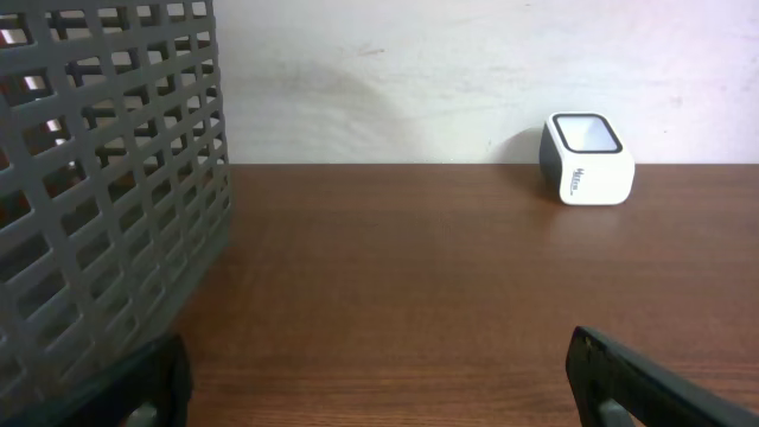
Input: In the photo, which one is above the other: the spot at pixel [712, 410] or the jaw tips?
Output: the jaw tips
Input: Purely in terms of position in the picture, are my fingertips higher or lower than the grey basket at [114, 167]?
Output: lower
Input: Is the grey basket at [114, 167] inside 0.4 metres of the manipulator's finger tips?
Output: yes
